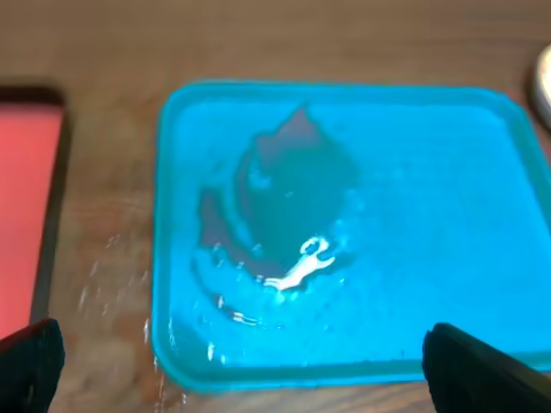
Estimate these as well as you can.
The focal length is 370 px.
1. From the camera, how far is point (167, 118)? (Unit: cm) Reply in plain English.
Point (167, 118) lies at roughly 37.6 cm from the camera.
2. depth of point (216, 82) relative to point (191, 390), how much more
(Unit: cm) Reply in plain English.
Along the optical axis, point (216, 82) is offset behind point (191, 390) by 12.8 cm.
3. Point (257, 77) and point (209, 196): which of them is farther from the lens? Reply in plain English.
Between point (209, 196) and point (257, 77), the one that lies farther from the camera is point (257, 77).
